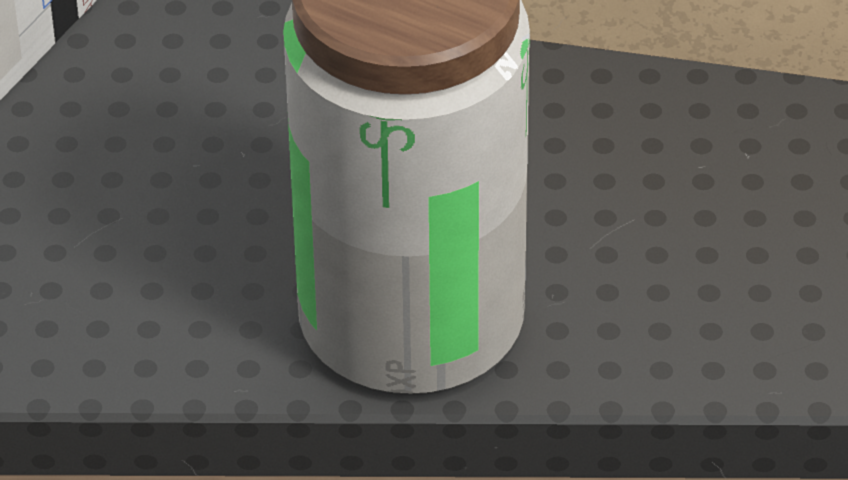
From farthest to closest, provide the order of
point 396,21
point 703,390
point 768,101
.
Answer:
point 768,101
point 703,390
point 396,21

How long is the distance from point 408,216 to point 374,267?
0.085ft

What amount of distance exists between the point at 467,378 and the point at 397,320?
38 mm

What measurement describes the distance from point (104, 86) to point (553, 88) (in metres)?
0.15

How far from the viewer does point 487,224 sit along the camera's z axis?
1066 mm

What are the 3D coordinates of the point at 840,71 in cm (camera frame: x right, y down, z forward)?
(13.7, -5.5, 120.2)

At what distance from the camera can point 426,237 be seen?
3.470 feet

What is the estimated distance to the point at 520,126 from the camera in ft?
3.46

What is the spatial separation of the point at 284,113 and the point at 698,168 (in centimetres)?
13.6

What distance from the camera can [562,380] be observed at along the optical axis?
1.12 m

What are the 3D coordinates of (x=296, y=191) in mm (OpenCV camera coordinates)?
(-37, -14, 1076)

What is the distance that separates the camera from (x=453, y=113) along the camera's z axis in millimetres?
1023

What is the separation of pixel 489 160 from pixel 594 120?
0.15 metres

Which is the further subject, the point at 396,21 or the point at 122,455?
the point at 122,455

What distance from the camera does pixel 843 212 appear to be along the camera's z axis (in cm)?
116.5

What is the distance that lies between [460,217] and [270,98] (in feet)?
0.53

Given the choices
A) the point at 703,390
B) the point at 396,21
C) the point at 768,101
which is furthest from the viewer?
the point at 768,101

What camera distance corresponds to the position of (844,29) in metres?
1.19

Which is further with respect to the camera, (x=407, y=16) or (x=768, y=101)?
(x=768, y=101)

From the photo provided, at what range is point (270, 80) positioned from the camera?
1207 millimetres

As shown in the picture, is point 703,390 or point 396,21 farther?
point 703,390

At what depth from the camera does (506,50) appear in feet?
3.37

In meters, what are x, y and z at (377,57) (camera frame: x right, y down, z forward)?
(-0.013, -0.050, 1.010)
